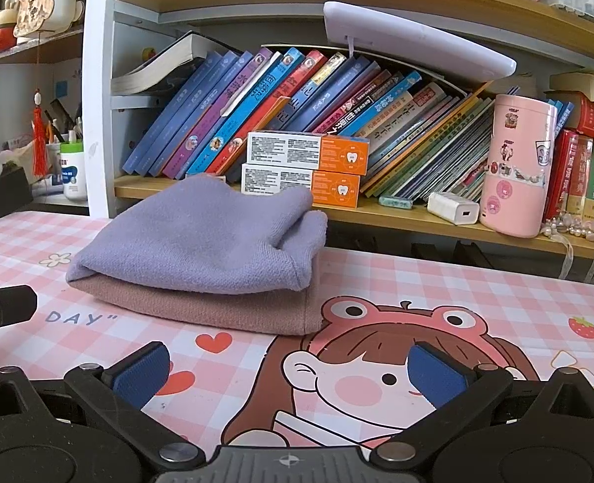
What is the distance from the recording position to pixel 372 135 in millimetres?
464

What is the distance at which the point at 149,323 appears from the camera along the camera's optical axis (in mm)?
256

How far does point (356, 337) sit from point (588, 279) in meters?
0.371

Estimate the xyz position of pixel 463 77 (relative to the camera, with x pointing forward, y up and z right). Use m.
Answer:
(0.400, 0.208, 0.211)

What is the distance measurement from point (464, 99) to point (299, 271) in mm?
340

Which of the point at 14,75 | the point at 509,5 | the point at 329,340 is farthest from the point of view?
the point at 14,75

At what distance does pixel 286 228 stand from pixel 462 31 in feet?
1.320

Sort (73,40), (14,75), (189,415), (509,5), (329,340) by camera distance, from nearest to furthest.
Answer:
(189,415), (329,340), (509,5), (73,40), (14,75)

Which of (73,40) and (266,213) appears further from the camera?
(73,40)

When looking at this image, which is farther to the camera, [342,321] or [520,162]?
[520,162]

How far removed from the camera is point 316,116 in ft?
1.537

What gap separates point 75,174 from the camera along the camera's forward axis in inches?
20.99

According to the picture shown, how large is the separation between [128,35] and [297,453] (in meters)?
0.609

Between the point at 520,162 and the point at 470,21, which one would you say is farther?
the point at 470,21

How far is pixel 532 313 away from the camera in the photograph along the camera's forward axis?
0.977ft

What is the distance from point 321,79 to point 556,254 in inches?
15.44

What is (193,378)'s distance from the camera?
20.6cm

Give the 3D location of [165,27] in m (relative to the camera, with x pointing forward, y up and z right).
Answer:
(0.534, 0.373, -0.224)

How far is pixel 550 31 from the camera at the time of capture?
1.125ft

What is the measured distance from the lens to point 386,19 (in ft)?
1.034

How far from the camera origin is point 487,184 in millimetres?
405

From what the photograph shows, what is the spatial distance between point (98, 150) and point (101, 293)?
27.6cm

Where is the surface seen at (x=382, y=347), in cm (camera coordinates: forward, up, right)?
(25.0, -7.4, 6.1)
